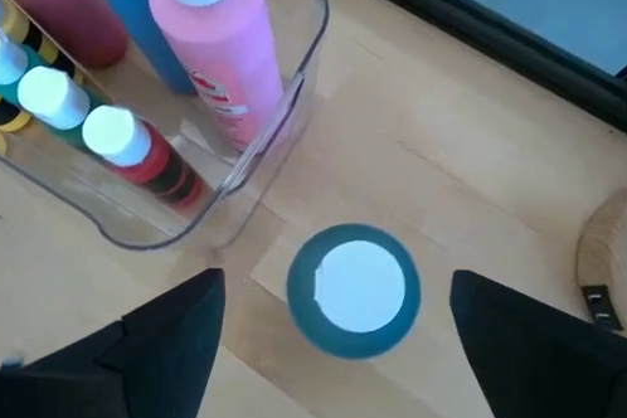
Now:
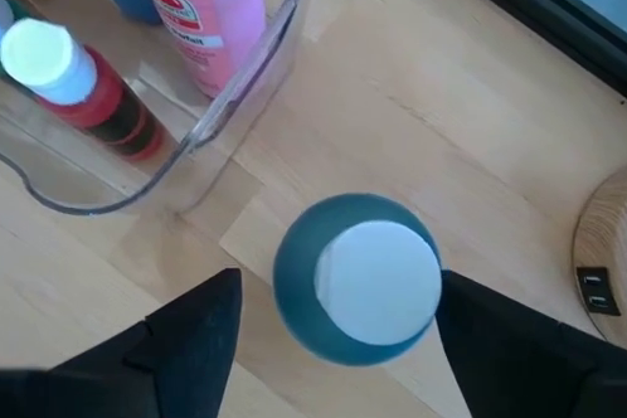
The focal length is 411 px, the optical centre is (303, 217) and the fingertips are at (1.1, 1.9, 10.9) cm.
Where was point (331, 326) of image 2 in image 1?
[326, 321]
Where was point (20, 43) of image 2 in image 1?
[98, 125]
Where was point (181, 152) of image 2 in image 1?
[216, 199]
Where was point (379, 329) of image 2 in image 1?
[360, 319]
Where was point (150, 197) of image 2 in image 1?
[192, 236]
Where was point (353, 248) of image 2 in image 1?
[338, 261]
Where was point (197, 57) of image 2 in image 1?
[227, 121]
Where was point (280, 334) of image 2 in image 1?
[305, 351]
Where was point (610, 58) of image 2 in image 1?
[594, 95]
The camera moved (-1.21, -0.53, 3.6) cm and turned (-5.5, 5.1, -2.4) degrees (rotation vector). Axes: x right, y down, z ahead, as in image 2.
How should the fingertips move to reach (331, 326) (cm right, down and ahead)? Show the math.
Same point in image 1: (326, 321)
Lens distortion: small
Corrected for the turn = (326, 321) rotated by (5.5, -5.1, 2.4) degrees = (286, 280)
Shift in y = 280 - 326 = -46 px
Pixels from centre = 280 - 217 = 63 px
Depth = (focal length * move down - pixels from centre * move ahead) / shift = (411 * (-0.53) - 63 * 3.6) / (-46) = (-217.83 - 226.8) / (-46) = -444.63 / (-46) = 9.7 cm
Right of the camera = (x - centre x) * depth / focal length = (331 - 303) * 9.7 / 411 = 0.7 cm
Down from the camera = (y - centre y) * depth / focal length = (326 - 217) * 9.7 / 411 = 2.6 cm
Offset = (right, down, depth) - fingertips = (0.7, 2.6, 9.7) - (1.1, 1.9, 10.9) = (-0.4, 0.7, -1.2) cm
Between the fingers? yes
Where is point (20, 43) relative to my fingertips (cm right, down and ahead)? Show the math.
Same point in image 1: (98, 125)
Lens distortion: small
Corrected for the turn = (98, 125) rotated by (5.5, -5.1, 2.4) degrees = (49, 66)
Shift in x = 49 - 20 = 29 px
Pixels from centre = 49 - 303 = -254 px
Depth = (focal length * move right - pixels from centre * move ahead) / shift = (411 * (-1.21) - (-254) * 3.6) / 29 = (-497.31 - (-914.4)) / 29 = 417.09 / 29 = 14.4 cm
Right of the camera = (x - centre x) * depth / focal length = (20 - 303) * 14.4 / 411 = -9.9 cm
Down from the camera = (y - centre y) * depth / focal length = (43 - 217) * 14.4 / 411 = -6.1 cm
Offset = (right, down, depth) - fingertips = (-9.9, -6.1, 14.4) - (1.1, 1.9, 10.9) = (-11.0, -8.0, 3.5) cm
Between the fingers? no
